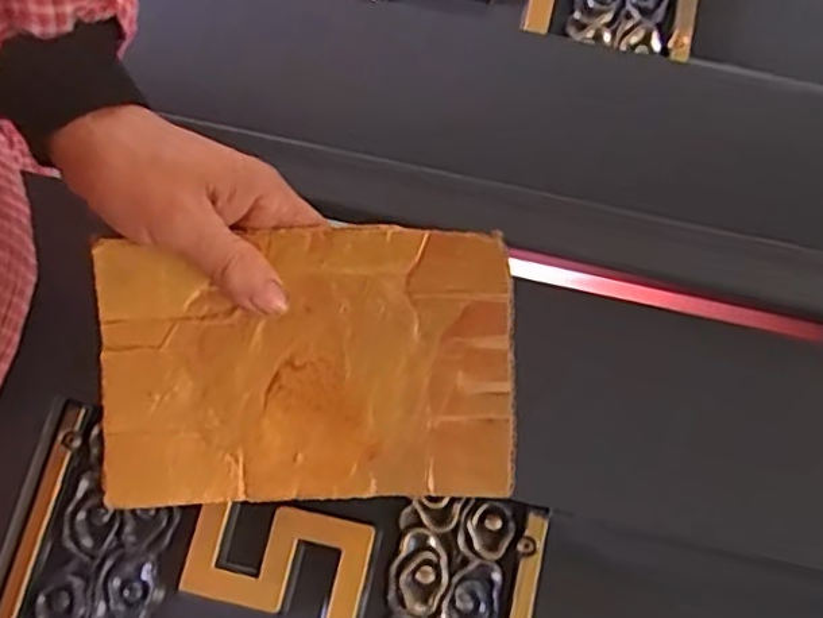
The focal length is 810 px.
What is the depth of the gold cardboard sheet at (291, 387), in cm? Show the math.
Edge pixels: (99, 370), (513, 357)
True size ≈ 17.1 cm
Size in the image = √((513 − 99)² + (370 − 357)²) = 414 px
Depth = focal length × true size ÷ size in the image = 810 × 17.1 ÷ 414 = 33.5 cm
